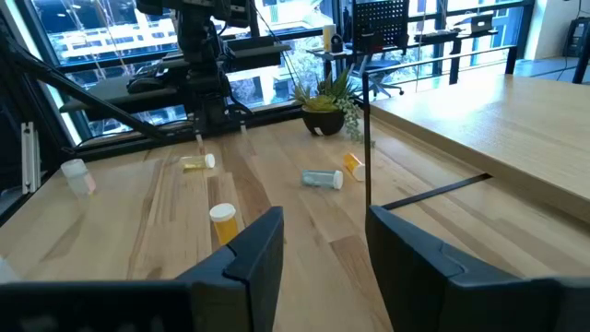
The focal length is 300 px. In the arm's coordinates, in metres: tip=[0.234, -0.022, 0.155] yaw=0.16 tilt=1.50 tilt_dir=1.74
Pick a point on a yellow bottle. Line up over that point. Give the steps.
Yellow bottle: pixel (223, 221)
Spot straight below the gripper: below the image
Offset right in the image ≈ -0.105 m
Offset up in the image ≈ 0.169 m
Image right, in the arm's axes = (cos(yaw), sin(yaw)) = (cos(0.16), sin(0.16)) = (0.987, 0.159)
Image up, in the arm's axes = (-sin(yaw), cos(yaw)) = (-0.159, 0.987)
Move = offset right × image right + offset up × image up = -0.105 × (0.987, 0.159) + 0.169 × (-0.159, 0.987) = (-0.131, 0.150) m
Target = tip + move = (0.234, -0.022) + (-0.131, 0.150) = (0.103, 0.128) m
Distance to move = √((-0.131)² + 0.150²) = 0.199 m
Lined up already (within 0.02 m)? 0.199 ≥ 0.02, so no
